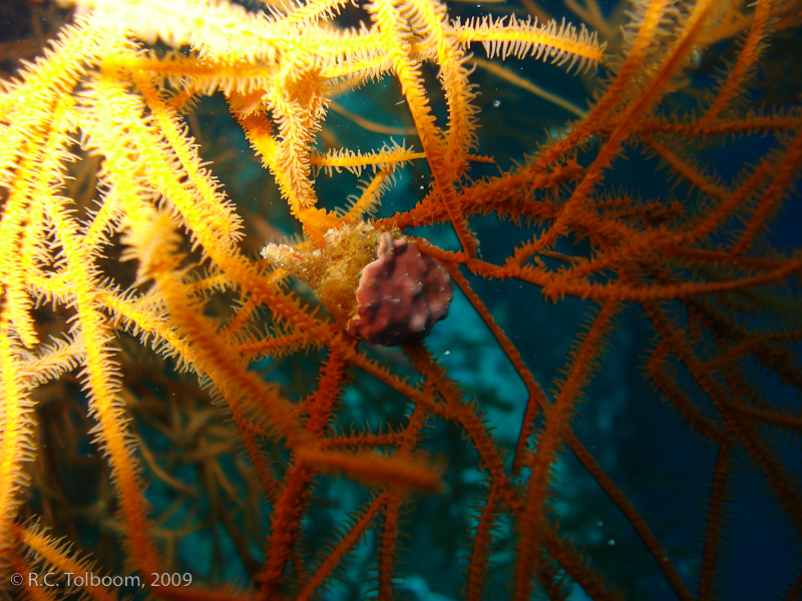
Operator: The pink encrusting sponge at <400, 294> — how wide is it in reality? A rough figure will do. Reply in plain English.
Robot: For the pink encrusting sponge at <400, 294>, the width is 2 centimeters.
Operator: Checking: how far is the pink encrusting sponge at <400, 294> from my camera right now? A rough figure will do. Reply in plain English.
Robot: Along the camera's viewing axis, the pink encrusting sponge at <400, 294> is 8 centimeters out.
